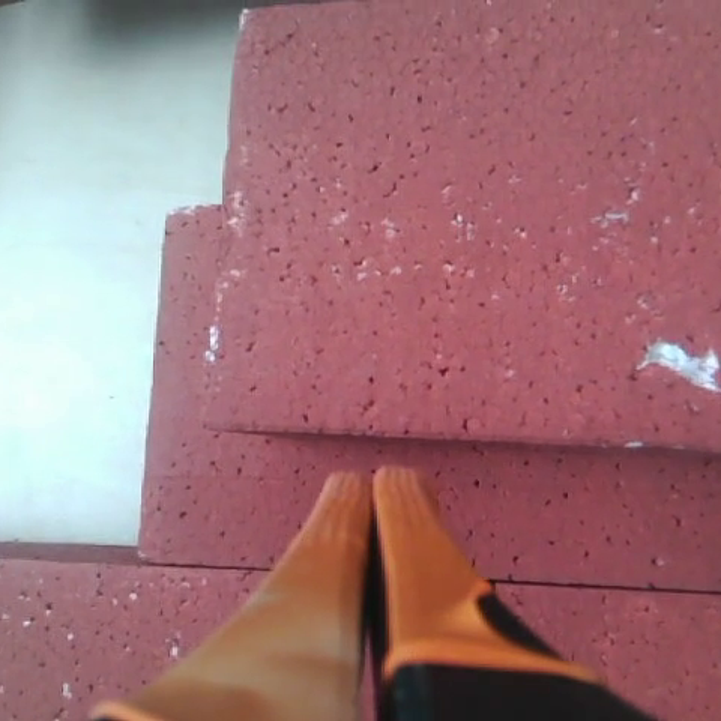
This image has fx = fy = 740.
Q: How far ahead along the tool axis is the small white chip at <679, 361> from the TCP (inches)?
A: 2 in
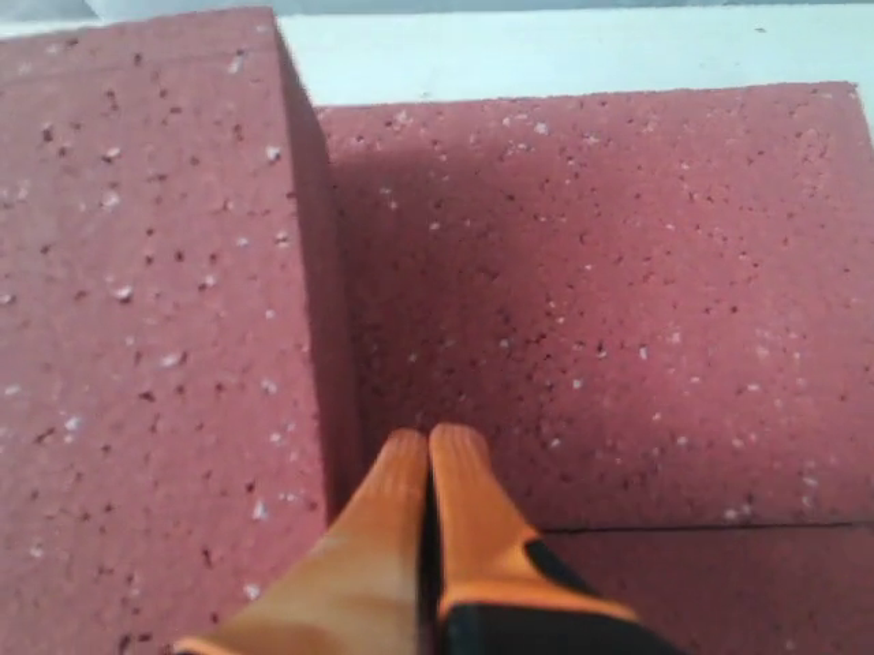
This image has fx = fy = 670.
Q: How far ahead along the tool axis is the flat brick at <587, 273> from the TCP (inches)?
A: 2 in
